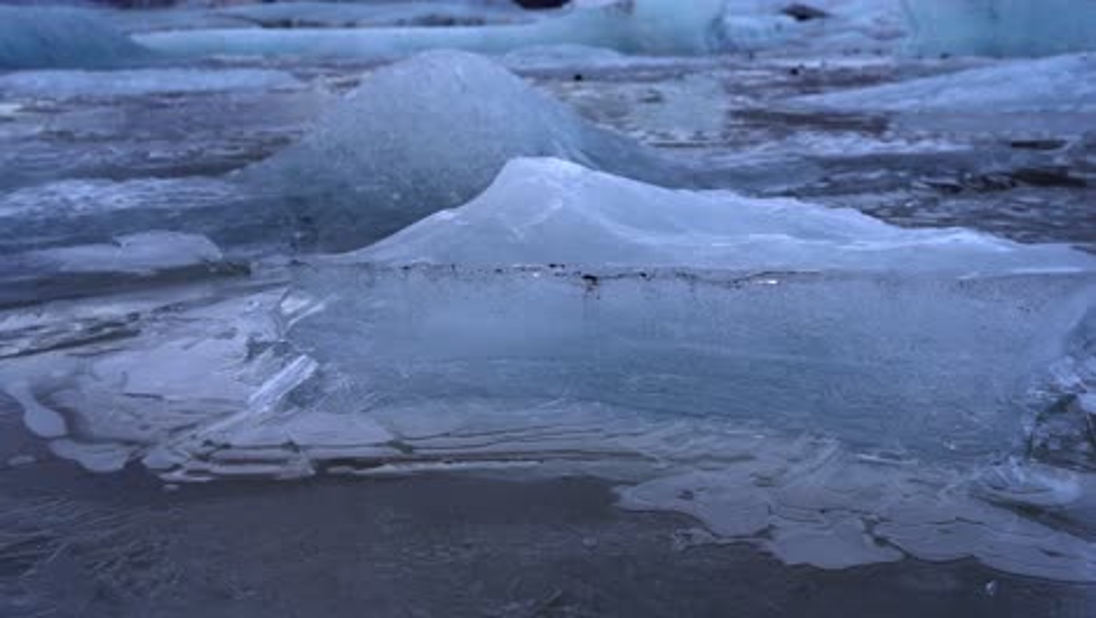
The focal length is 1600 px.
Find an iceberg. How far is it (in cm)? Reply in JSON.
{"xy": [682, 230], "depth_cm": 416.0}
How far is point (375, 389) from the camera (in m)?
3.48
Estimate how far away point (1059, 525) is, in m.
3.05
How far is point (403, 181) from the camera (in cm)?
514.9
